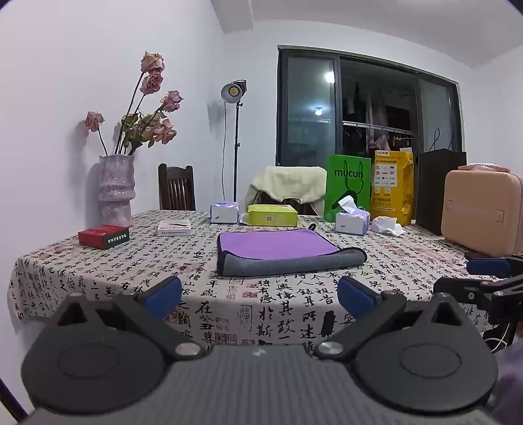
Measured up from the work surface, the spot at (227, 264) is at 0.024 meters.
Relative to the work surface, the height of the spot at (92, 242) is 0.016 meters.
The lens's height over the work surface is 0.175 meters.
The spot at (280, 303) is 0.000 meters above the work surface.
